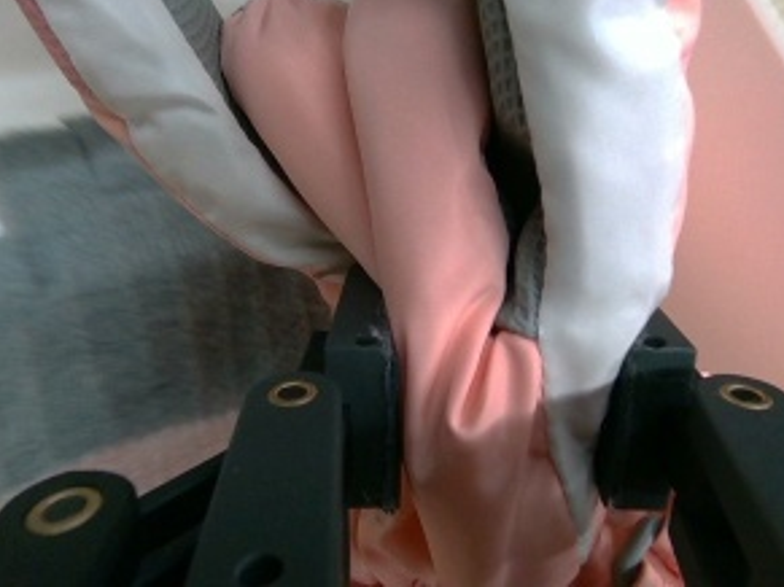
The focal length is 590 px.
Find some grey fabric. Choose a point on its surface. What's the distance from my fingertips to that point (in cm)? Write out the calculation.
Where the fingertips would meet: at (481, 303), depth ≈ 11.4 cm
Grey fabric: at (101, 324), depth ≈ 17.9 cm
Ahead = object depth - fingertip depth = 17.9 - 11.4 = 6.5 cm
Right of the fingertips ≈ -11.1 cm
Down from the fingertips ≈ 1.1 cm
Distance = √(ahead² + right² + down²) = √(6.5² + (-11.1)² + 1.1²) = 12.9 cm
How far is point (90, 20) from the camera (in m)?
0.070
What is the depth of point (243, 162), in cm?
8.4
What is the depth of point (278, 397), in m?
0.071
